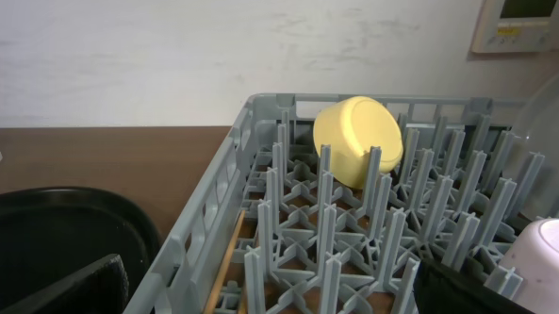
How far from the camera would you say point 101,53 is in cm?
57.4

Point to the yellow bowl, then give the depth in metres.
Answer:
(358, 140), 0.353 metres

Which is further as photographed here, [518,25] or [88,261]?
[518,25]

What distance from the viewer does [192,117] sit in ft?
2.071

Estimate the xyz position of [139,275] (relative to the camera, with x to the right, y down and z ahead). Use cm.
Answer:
(-14.0, 11.9, 29.8)

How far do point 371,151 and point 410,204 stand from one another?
0.287 feet

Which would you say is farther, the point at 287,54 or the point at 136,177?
the point at 287,54

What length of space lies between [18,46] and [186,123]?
0.344 meters

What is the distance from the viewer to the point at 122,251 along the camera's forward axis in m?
0.326

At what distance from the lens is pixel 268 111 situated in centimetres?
49.4

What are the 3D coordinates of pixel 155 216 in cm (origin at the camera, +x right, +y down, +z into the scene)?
(-15.9, 7.6, 38.3)

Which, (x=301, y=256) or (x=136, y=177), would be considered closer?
(x=301, y=256)

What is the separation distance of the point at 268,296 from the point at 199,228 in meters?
0.094

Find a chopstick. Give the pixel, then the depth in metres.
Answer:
(224,269), 0.285 metres

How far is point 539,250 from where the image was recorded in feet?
0.632

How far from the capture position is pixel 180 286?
210 millimetres

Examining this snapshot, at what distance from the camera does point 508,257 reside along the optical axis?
0.213m

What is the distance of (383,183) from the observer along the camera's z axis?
29.3cm

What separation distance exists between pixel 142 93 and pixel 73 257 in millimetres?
378
